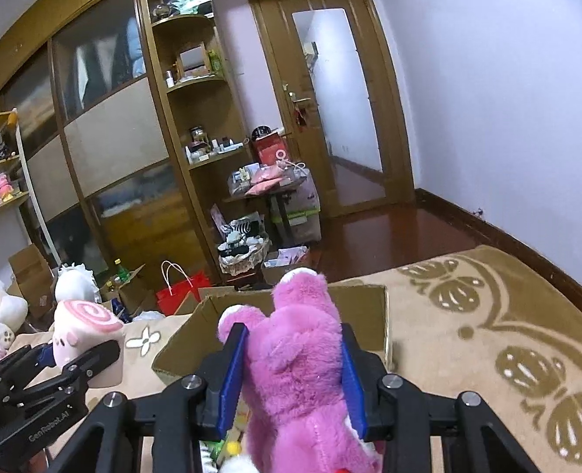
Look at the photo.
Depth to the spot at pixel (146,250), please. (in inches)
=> Approximately 58.8 inches
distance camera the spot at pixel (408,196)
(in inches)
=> Approximately 81.3 inches
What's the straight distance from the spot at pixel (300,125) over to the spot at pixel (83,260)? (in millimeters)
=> Approximately 1822 millimeters
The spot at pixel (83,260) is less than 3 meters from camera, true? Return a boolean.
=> True
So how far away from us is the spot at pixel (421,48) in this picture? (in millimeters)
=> Approximately 1280 millimeters
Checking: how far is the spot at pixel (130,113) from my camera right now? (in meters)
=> Approximately 1.134 meters
